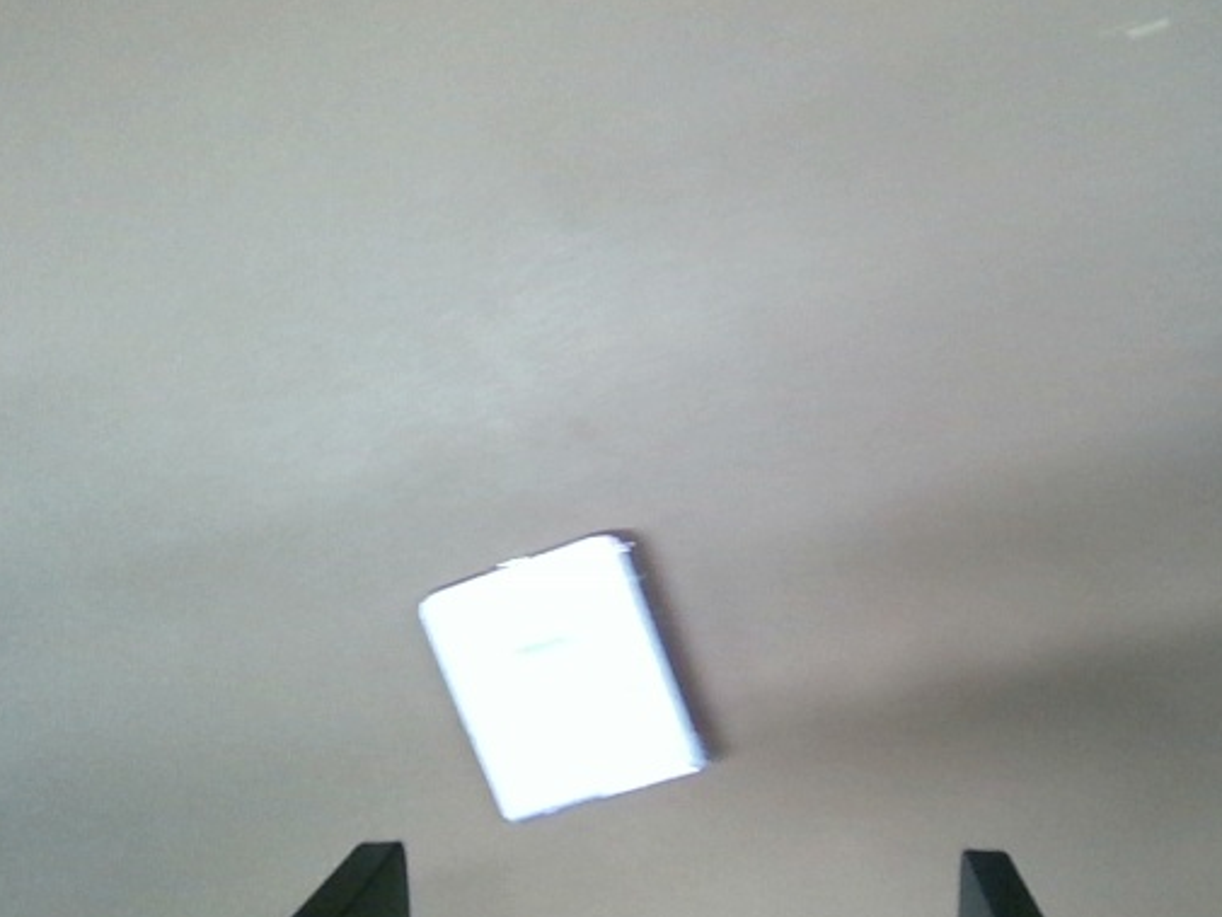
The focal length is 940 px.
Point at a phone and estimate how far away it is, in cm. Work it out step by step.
Pixel: (565, 678)
Endpoints: (521, 557), (615, 793)
Apparent span = sqrt((615 - 521)**2 + (793 - 557)**2) = 254 px
Real span ~ 9.0 cm
Depth = focal length * real span / apparent span = 940 * 9.0 / 254 = 33.3 cm
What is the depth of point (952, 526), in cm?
30.8
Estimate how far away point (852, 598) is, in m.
0.314
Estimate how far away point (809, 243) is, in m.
0.300
